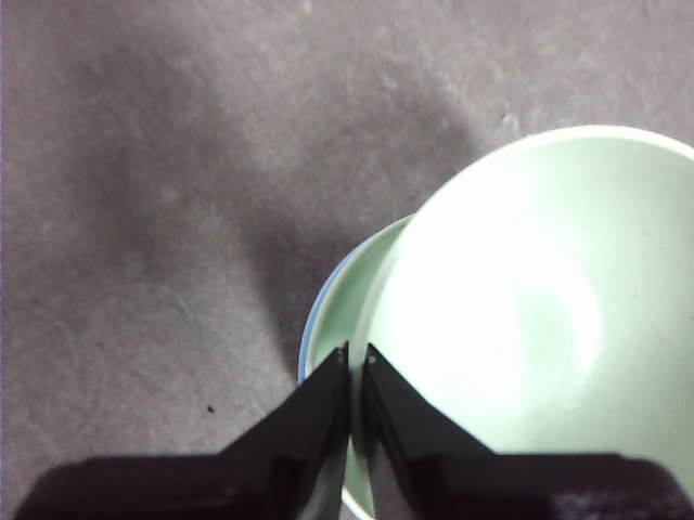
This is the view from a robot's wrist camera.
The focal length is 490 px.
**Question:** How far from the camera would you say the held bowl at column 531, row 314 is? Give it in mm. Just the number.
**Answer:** 175

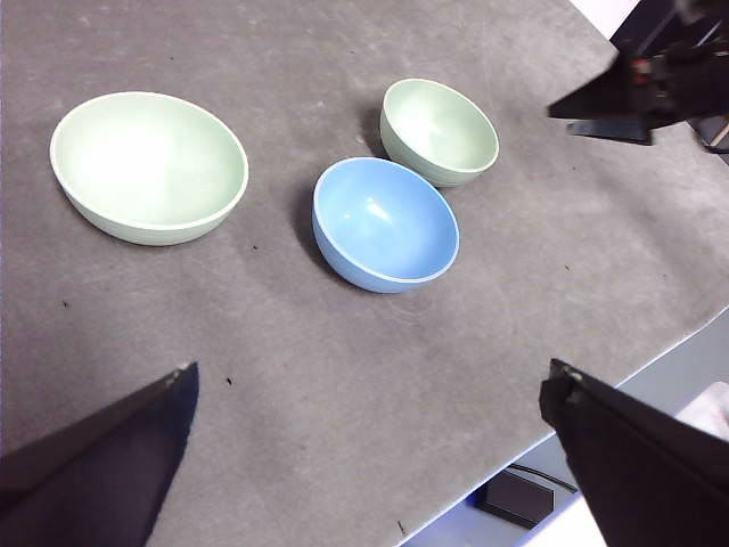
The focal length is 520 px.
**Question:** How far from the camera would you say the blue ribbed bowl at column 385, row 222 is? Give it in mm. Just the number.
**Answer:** 505

